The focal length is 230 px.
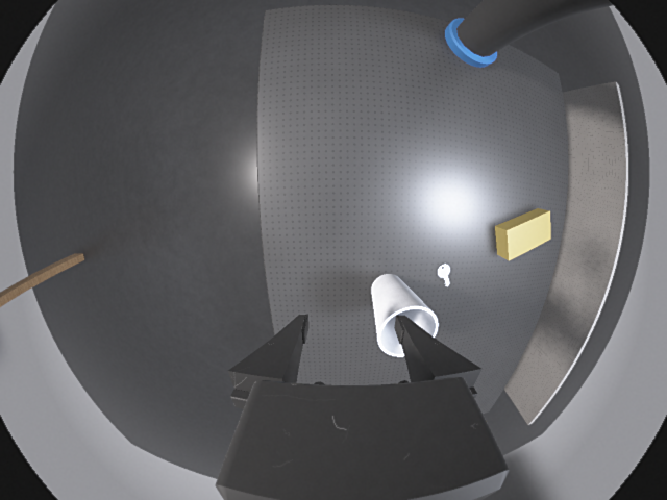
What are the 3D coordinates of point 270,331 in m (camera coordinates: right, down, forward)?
(-0.350, 0.454, 1.197)

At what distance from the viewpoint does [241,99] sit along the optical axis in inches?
33.27

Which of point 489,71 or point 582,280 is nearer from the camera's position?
point 489,71

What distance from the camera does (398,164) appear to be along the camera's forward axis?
280mm

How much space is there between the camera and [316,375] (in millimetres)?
385

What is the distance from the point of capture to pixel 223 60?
772 mm

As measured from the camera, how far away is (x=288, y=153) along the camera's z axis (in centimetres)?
27.5

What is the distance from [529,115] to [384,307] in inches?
16.11

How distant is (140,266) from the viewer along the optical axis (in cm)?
107.8

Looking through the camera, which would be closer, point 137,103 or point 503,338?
point 503,338

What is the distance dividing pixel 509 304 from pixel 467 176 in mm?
267

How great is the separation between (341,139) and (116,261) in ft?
5.541

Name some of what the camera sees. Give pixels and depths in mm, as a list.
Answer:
- cup [395,302]: 236 mm
- block [522,233]: 277 mm
- key [444,273]: 323 mm

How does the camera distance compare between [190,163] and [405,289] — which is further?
[190,163]

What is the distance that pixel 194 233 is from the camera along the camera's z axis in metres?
1.028

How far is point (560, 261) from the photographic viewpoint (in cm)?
39.5

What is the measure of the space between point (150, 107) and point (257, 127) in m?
1.221

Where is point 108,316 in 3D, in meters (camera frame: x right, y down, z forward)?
(-1.849, 0.545, 1.206)
